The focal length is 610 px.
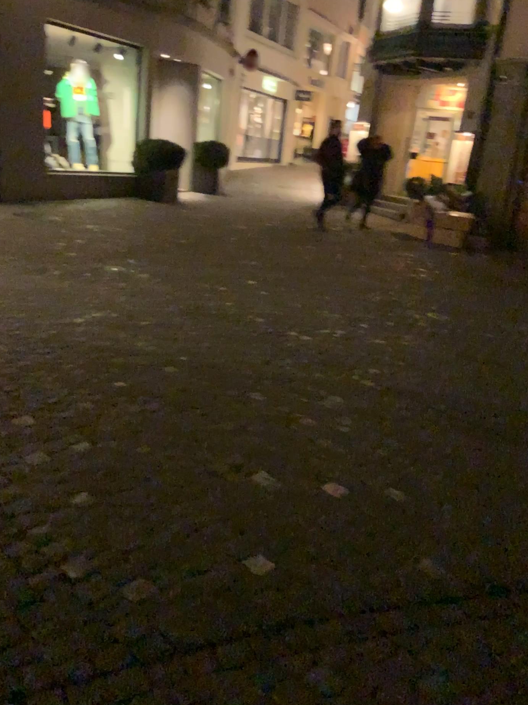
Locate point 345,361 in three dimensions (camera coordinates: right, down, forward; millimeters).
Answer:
(557, 62, 4151)

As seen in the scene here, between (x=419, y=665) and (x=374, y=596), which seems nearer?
(x=419, y=665)

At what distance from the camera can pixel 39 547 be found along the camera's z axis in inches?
80.4

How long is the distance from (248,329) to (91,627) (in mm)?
2993

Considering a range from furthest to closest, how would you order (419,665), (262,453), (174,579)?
1. (262,453)
2. (174,579)
3. (419,665)

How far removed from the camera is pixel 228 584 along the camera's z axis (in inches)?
78.2

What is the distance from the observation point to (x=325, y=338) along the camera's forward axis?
4.57 meters

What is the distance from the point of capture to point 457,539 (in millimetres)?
2401

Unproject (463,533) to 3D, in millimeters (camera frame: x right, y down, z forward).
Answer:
(796, 722, 2442)

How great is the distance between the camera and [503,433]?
339 centimetres

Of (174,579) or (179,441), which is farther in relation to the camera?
(179,441)

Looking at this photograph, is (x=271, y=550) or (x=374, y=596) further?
(x=271, y=550)

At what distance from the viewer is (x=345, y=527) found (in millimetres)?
2377

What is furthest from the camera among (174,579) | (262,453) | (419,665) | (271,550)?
(262,453)

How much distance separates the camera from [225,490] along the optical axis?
250cm

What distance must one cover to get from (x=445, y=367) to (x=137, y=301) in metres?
2.44

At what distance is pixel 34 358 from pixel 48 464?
1210mm

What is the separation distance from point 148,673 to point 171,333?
2.86 meters

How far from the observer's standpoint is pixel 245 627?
182 cm

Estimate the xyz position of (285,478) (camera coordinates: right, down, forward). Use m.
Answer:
(0.09, 0.55, 2.65)

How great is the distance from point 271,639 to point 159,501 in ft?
2.50

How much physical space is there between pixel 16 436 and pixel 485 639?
2.03m

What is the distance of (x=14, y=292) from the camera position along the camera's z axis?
474cm
